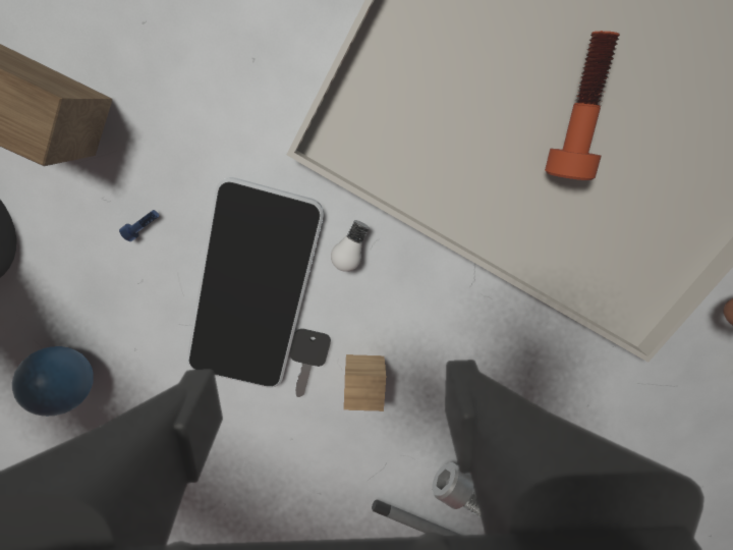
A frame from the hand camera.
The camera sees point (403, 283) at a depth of 346 mm.
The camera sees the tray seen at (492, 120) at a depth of 305 mm.
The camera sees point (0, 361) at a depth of 364 mm.
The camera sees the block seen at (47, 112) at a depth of 251 mm.
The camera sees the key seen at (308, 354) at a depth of 362 mm.
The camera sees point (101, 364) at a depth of 366 mm.
